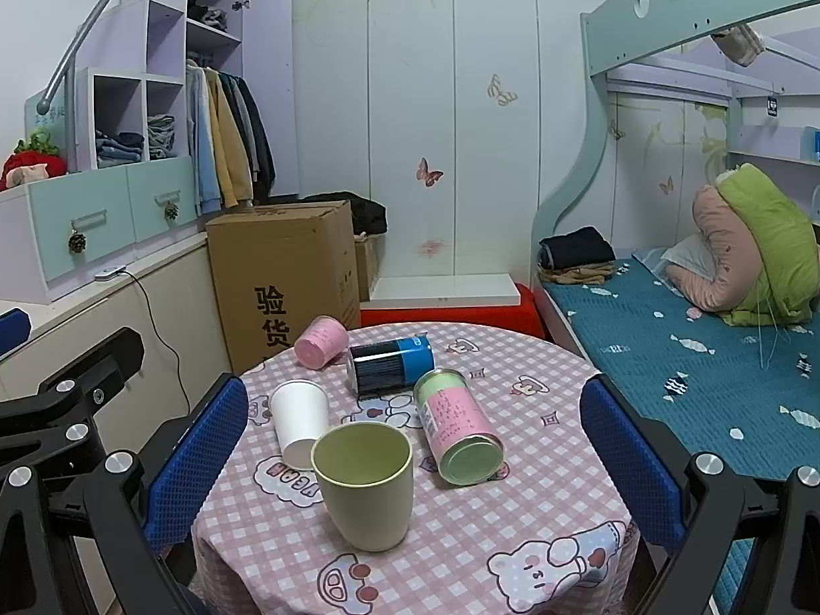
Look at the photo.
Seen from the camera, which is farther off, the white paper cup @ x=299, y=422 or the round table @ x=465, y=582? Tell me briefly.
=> Farther: the white paper cup
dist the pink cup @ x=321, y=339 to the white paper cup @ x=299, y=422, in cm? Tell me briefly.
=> ~21.5 cm
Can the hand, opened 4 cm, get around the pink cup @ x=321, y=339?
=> No.
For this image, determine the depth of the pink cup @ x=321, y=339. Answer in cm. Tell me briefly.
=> 60.9 cm, roughly.
